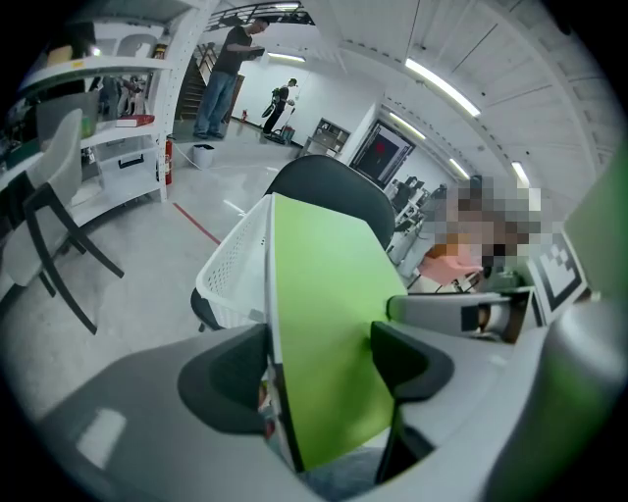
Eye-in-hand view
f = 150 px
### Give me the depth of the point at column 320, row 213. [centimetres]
15.3

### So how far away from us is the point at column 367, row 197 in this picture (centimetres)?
44.9

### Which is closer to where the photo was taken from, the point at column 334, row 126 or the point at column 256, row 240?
point at column 256, row 240

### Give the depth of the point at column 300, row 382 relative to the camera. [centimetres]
6.7

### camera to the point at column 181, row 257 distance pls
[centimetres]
69.7

